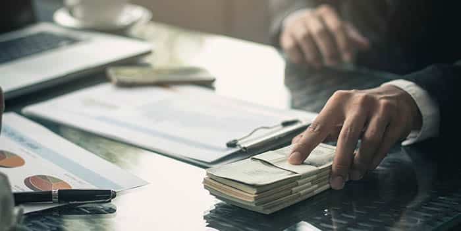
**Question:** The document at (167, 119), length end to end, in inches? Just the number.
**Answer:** 13.9

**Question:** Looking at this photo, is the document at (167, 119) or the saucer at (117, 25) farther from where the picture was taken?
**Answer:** saucer

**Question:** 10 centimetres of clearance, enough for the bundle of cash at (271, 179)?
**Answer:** Yes

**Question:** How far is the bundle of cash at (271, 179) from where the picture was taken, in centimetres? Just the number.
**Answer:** 114.6

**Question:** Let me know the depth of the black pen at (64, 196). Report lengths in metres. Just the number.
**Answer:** 1.170

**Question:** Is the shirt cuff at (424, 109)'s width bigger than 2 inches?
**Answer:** Yes

